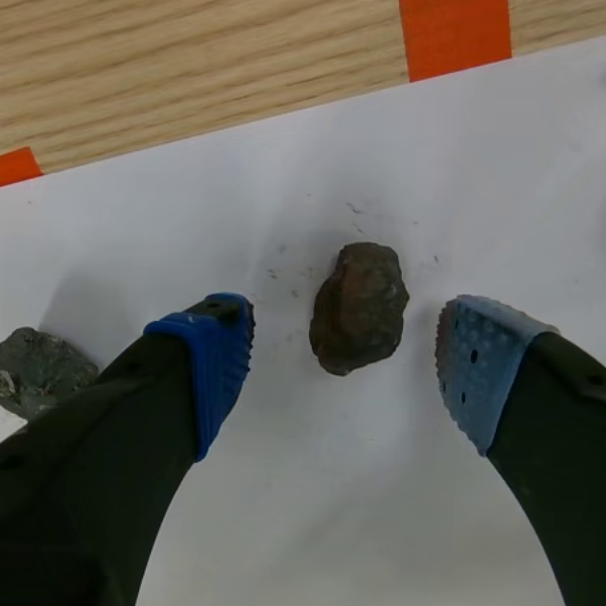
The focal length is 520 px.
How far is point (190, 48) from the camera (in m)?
0.106
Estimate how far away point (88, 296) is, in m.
0.128
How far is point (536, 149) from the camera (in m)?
0.110
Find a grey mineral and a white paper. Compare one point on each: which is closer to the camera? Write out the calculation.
Grey mineral: at (36, 371), depth: about 11.7 cm
White paper: at (389, 511), depth: about 15.1 cm
Compare the depths: 11.7 < 15.1
Closer: grey mineral
